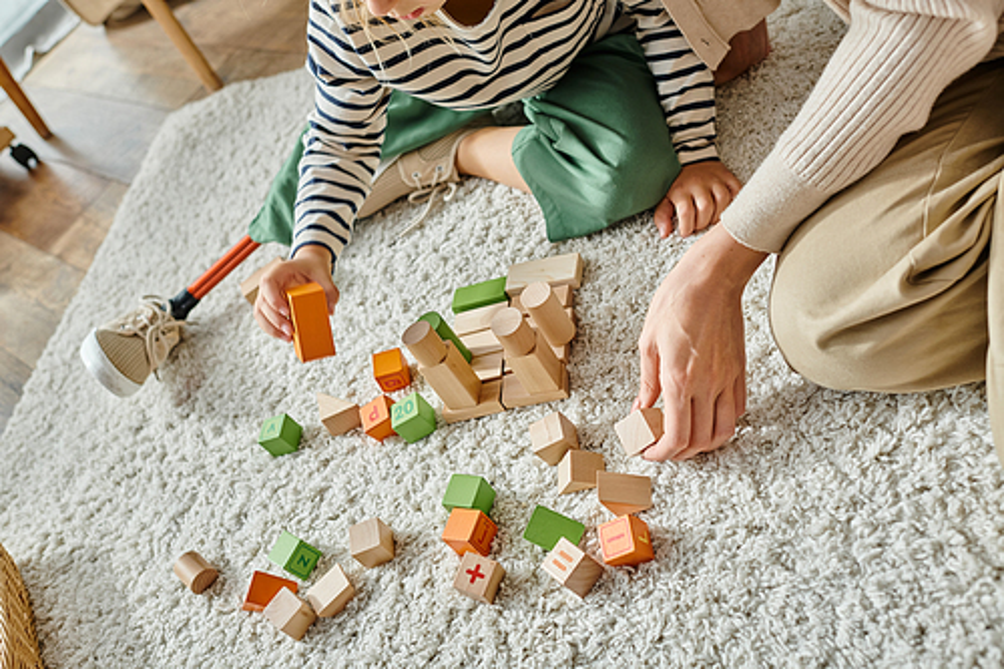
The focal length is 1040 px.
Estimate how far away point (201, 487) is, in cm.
89.5
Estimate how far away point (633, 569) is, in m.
0.716
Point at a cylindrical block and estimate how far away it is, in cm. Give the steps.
Position in the image: (549, 314)
Opposite edges: (531, 284), (567, 342)
Size in pixels = √((567 - 531)² + (342 - 284)²) = 68 px
Actual size ≈ 5.2 cm
Distance = focal length × actual size / size in pixels = 1040 × 5.2 / 68 = 79.5 cm
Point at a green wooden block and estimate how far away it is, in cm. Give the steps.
Position in the image: (553, 529)
Opposite edges: (527, 527), (585, 531)
Size in pixels = √((585 - 527)² + (531 - 527)²) = 58 px
Actual size ≈ 4.1 cm
Distance = focal length × actual size / size in pixels = 1040 × 4.1 / 58 = 73.5 cm
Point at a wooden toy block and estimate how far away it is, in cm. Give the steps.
Position in the image: (310, 322)
Opposite edges: (304, 284), (318, 358)
Size in pixels = √((318 - 304)² + (358 - 284)²) = 75 px
Actual size ≈ 5.9 cm
Distance = focal length × actual size / size in pixels = 1040 × 5.9 / 75 = 81.8 cm
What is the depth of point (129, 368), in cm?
97.1
